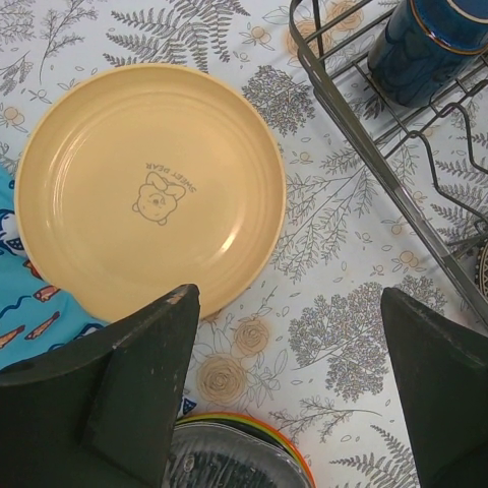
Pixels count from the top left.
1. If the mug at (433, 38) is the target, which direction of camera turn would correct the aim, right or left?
right
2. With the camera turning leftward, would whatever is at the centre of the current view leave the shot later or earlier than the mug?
later
